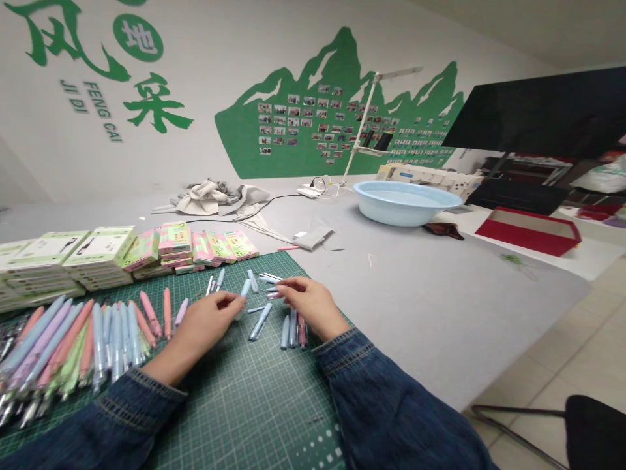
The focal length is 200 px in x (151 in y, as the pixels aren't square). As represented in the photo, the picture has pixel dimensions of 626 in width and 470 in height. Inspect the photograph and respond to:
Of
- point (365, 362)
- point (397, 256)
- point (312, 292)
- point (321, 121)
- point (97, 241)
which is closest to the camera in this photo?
point (365, 362)

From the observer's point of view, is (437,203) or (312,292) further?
(437,203)

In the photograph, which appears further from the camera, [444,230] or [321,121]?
[321,121]

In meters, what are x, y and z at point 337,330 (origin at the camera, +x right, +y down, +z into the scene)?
(0.030, 0.166, 0.273)

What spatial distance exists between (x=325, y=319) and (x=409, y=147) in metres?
5.638

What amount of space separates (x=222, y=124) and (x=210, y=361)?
3.197 meters

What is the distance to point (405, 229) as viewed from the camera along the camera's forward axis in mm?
844

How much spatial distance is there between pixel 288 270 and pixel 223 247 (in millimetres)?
198

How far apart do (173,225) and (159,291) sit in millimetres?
245

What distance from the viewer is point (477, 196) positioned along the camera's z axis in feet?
7.442

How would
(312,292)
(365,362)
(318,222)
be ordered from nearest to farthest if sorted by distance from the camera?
1. (365,362)
2. (312,292)
3. (318,222)

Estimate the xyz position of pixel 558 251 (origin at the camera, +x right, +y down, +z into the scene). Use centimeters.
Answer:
(84.4, 7.6, 79.9)

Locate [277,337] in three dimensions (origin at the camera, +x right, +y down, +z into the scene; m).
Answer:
(-0.064, 0.235, 0.349)

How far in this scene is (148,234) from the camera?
0.489 metres

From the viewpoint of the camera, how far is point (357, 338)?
270mm

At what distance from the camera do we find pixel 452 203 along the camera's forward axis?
2.916 ft

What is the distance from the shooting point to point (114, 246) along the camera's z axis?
1.278ft

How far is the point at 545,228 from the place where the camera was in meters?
0.980

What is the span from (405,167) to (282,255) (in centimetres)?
119.4

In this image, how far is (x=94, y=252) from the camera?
14.13 inches

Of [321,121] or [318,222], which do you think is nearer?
[318,222]

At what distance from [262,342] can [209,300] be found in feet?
0.443

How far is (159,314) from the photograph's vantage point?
0.357 metres
